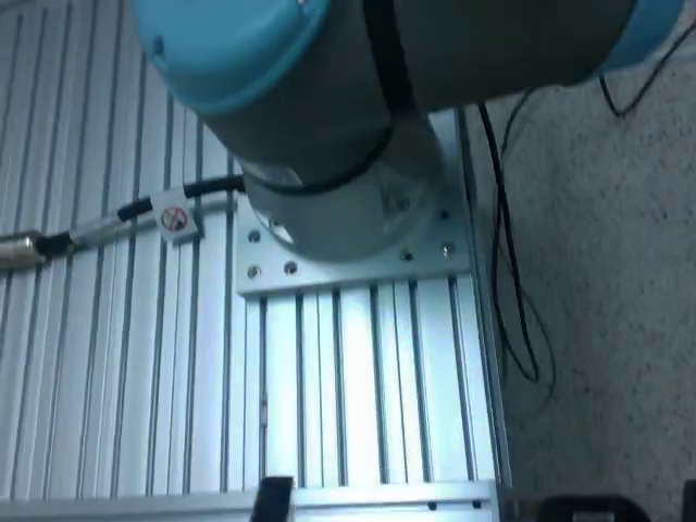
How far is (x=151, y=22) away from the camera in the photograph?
1.043 ft

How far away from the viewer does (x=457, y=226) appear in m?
0.500

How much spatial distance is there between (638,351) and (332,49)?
1061 millimetres

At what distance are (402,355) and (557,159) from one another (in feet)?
3.206

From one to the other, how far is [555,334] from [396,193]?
34.07 inches

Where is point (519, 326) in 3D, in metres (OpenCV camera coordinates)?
(0.325, 0.120, 1.258)

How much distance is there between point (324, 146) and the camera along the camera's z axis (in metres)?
0.373

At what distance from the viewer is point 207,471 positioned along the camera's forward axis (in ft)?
1.674

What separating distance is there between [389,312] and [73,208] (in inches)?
12.94

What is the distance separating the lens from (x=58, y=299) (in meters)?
0.600

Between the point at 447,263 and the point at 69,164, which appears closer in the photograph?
the point at 447,263

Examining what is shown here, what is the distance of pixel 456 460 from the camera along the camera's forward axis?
46.5 cm

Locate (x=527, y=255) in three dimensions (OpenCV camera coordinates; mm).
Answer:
(354, -16, 1304)

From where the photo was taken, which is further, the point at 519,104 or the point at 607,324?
the point at 519,104

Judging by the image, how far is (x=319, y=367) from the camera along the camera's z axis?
0.512 m

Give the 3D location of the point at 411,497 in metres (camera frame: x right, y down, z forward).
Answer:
(0.044, 0.160, 0.457)

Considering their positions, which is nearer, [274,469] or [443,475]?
[443,475]

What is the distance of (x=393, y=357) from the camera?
1.640ft

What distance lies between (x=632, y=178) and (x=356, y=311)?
0.971m

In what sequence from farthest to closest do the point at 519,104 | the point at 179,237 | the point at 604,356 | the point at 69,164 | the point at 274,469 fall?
the point at 519,104 > the point at 604,356 > the point at 69,164 > the point at 179,237 > the point at 274,469

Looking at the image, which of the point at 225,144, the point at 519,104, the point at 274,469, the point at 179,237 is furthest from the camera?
the point at 519,104

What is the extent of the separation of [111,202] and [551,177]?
96.6cm

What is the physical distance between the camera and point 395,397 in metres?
0.491
